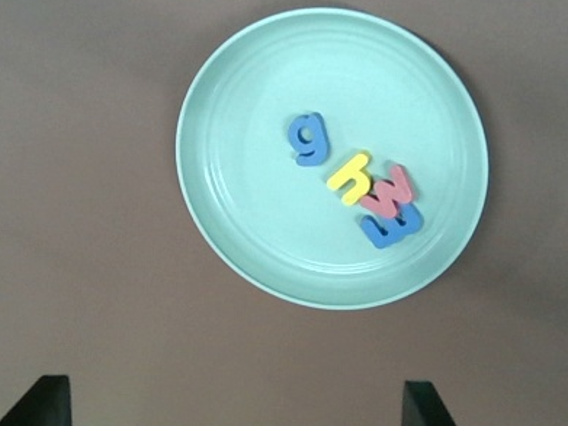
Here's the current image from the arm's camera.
<question>What's the distance between the point at (249, 167) and the point at (519, 138)?
(A) 10.6 inches
(B) 6.9 inches
(C) 16.2 inches
(D) 4.5 inches</question>
<answer>B</answer>
<question>Tell me how far into the scene the point at (391, 6) sits, measured from the camera.
(A) 8.4 inches
(B) 13.0 inches
(C) 20.3 inches
(D) 31.5 inches</question>
<answer>B</answer>
<question>Order the point at (249, 167) and the point at (519, 138) by distance to the camera: which is closest?
(A) the point at (249, 167)
(B) the point at (519, 138)</question>
<answer>B</answer>
<question>Checking: how far is the point at (529, 316) from my camera right now?
(A) 7.2 inches
(B) 32.1 inches
(C) 3.4 inches
(D) 15.2 inches</question>
<answer>D</answer>
<question>Could you work out the distance between the point at (74, 66) and the point at (529, 316)?
(A) 14.4 inches
(B) 21.1 inches</question>
<answer>A</answer>
<question>Depth reading at the point at (163, 230)?
(A) 27.8 inches
(B) 17.4 inches
(C) 10.8 inches</question>
<answer>B</answer>
<question>Camera-to-point at (487, 393) range?
(A) 9.2 inches
(B) 16.5 inches</question>
<answer>B</answer>
